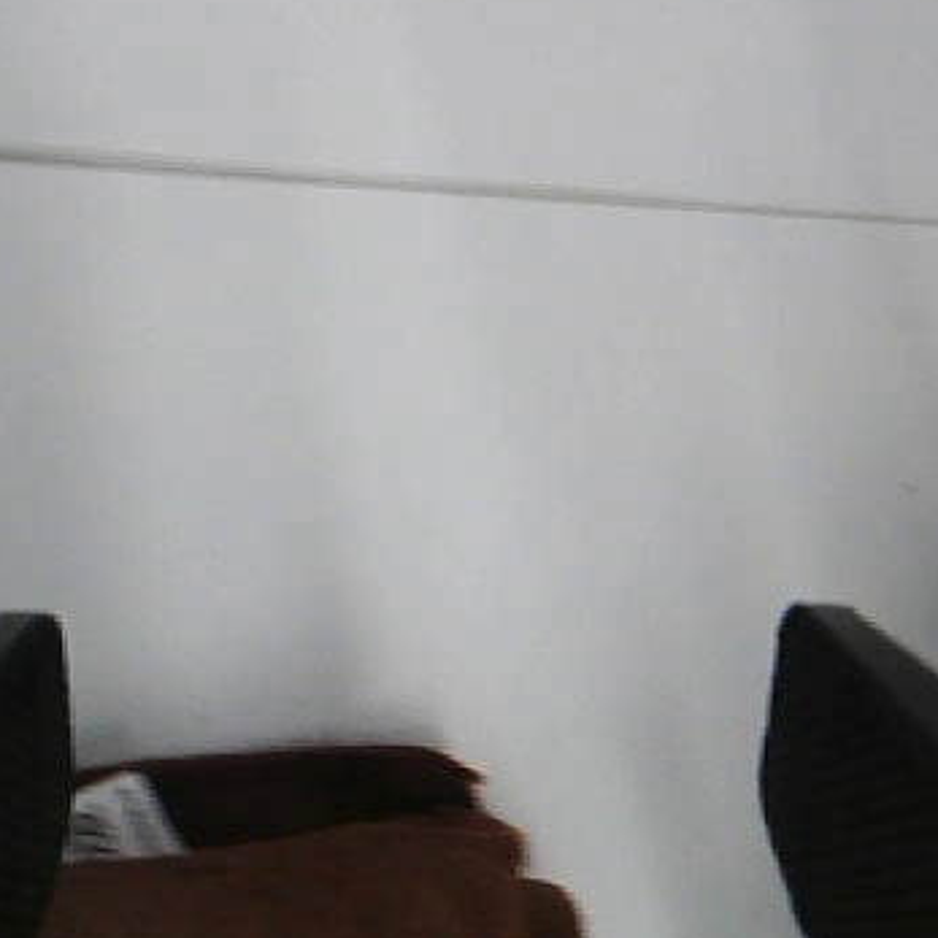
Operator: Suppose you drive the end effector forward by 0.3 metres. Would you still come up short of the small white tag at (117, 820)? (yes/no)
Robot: no
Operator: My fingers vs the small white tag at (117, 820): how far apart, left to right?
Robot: left: 5.6 centimetres
